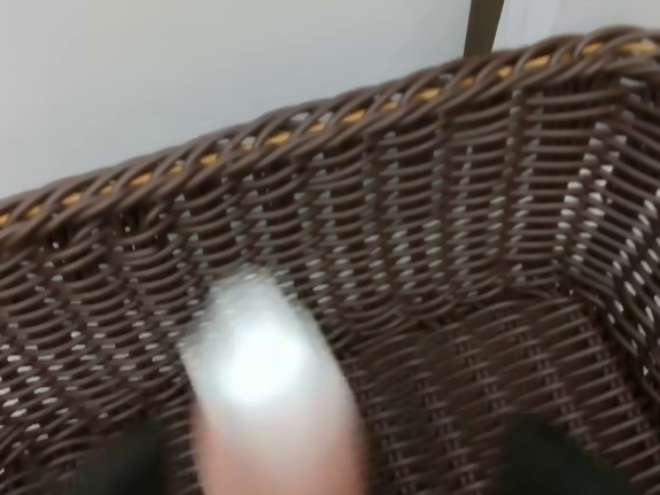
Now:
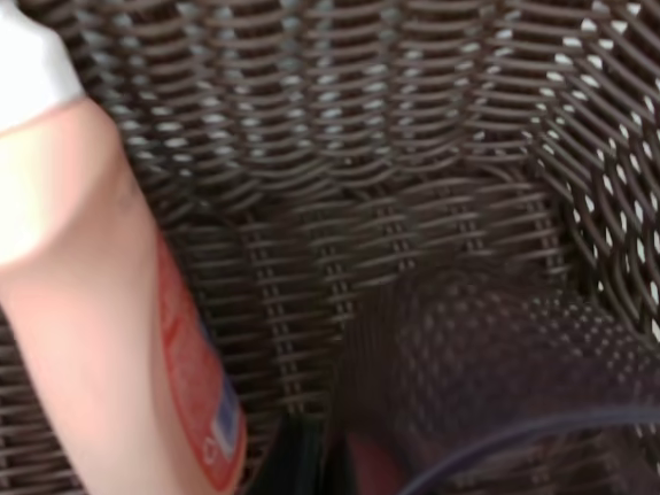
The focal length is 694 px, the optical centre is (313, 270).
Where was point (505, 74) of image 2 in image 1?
[530, 215]
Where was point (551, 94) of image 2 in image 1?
[568, 226]
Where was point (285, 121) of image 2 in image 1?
[369, 270]
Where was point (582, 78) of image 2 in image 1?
[589, 210]
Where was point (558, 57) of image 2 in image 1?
[567, 198]
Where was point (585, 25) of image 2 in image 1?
[582, 172]
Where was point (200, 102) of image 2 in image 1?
[306, 263]
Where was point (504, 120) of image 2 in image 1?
[536, 250]
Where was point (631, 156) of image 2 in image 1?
[642, 262]
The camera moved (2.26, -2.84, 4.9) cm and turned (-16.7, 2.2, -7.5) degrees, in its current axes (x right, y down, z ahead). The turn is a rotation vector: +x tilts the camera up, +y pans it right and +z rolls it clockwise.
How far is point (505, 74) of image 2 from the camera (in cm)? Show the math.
In image 1: (530, 215)
Lens distortion: small
With the camera's turn undone = (530, 215) rotated by (16.7, -2.2, 7.5) degrees = (533, 33)
Disparity in y = 33 - 74 = -41 px
Pixels from centre = 33 - 270 = -237 px
Depth = (focal length * move down - pixels from centre * move ahead) / disparity = (694 * (-2.84) - (-237) * 4.9) / (-41) = (-1970.96 - (-1161.3)) / (-41) = -809.66 / (-41) = 19.7 cm
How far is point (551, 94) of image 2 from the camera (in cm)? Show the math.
In image 1: (568, 226)
Lens distortion: small
With the camera's turn undone = (568, 226) rotated by (16.7, -2.2, 7.5) degrees = (569, 50)
Disparity in y = 50 - 94 = -44 px
Pixels from centre = 50 - 270 = -220 px
Depth = (focal length * move down - pixels from centre * move ahead) / disparity = (694 * (-2.84) - (-220) * 4.9) / (-44) = (-1970.96 - (-1078)) / (-44) = -892.96 / (-44) = 20.3 cm
